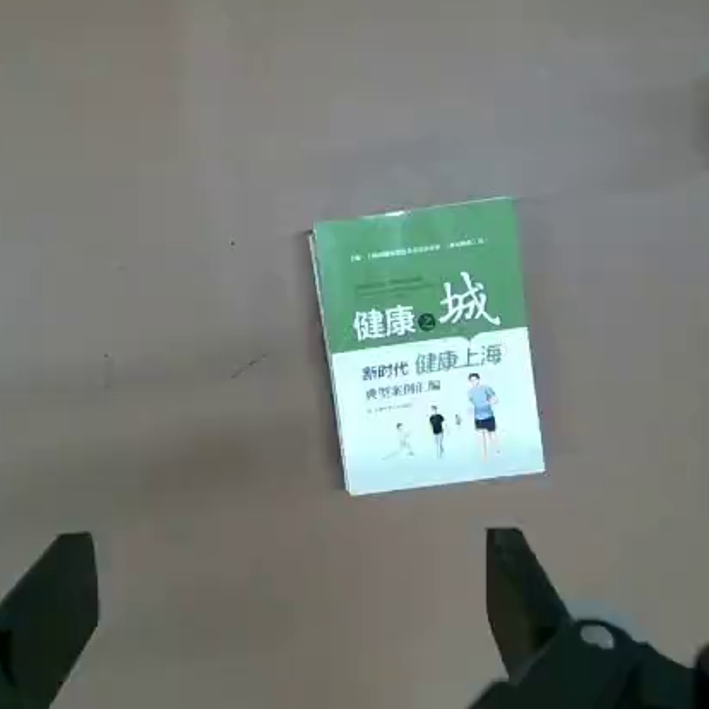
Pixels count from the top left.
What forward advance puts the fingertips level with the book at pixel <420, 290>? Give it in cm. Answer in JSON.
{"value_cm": 42.0}

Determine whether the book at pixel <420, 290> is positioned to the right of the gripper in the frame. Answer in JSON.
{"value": true}

